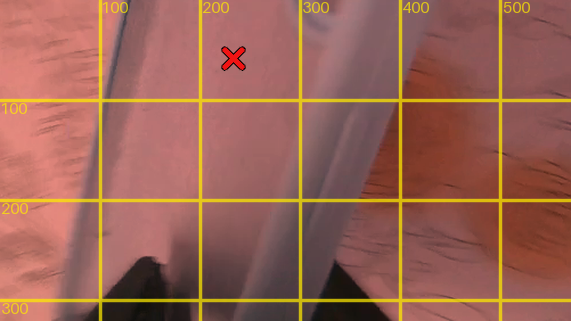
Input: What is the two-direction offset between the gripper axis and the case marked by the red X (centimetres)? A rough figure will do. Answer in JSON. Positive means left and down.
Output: {"left_cm": 0, "down_cm": -3}
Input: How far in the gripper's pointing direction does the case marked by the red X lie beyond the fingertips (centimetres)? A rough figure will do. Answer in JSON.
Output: {"estimate_cm": 4}
